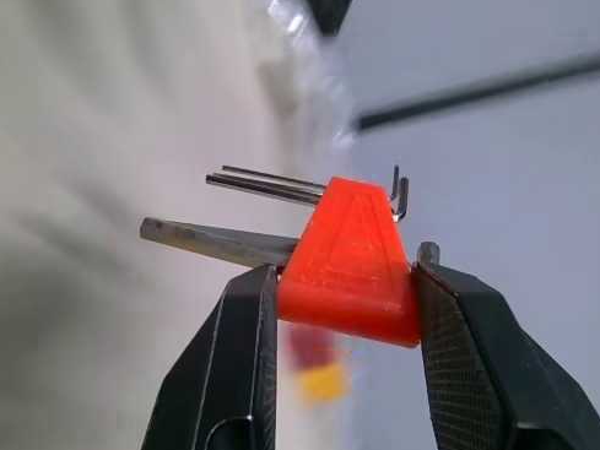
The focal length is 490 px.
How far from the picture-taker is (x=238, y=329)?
71 mm

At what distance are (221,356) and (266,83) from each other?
420 mm

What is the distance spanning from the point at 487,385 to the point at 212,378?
0.118 feet

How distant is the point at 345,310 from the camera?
9.0 cm

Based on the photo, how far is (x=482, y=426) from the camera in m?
0.064

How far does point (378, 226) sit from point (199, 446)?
0.222 ft

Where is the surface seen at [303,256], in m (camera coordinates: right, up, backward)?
(0.001, -0.007, -0.100)

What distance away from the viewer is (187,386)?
63 millimetres

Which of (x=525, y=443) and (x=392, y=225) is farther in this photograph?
(x=392, y=225)

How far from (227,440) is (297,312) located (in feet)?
0.116

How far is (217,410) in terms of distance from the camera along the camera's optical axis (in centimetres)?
6.0

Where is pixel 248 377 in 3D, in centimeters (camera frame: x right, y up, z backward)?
(-0.7, -2.0, -6.4)

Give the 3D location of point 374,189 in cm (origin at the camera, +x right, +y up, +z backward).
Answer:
(1.9, 0.9, -12.6)

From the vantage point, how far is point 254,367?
0.214 feet

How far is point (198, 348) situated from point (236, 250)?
4.4 centimetres

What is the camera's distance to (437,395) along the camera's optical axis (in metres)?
0.080

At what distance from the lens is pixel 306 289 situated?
0.300 feet

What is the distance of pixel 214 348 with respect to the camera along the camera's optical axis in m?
0.068

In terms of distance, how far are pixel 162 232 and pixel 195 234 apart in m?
0.011
